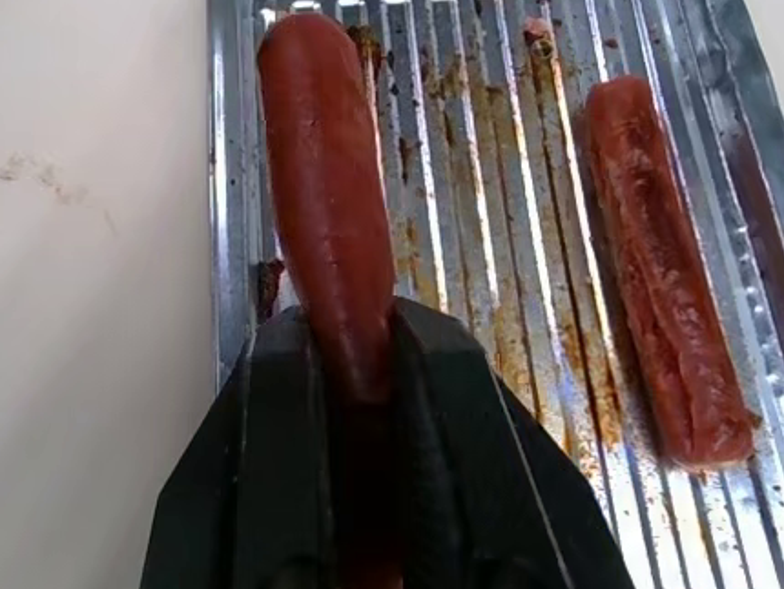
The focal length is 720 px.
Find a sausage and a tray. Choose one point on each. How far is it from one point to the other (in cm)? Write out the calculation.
Sausage: pixel (702, 420), depth ~ 15.4 cm
Tray: pixel (764, 566), depth ~ 15.5 cm
Gap across the image ~ 3.5 cm
Depth gap = 15.5 - 15.4 = 0.1 cm
Straight-line distance = sqrt(gap across the image**2 + depth gap**2) = sqrt(3.5**2 + 0.1**2) = 3.5 cm
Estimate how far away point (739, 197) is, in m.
0.178
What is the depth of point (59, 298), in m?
0.182
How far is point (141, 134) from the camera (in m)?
0.198
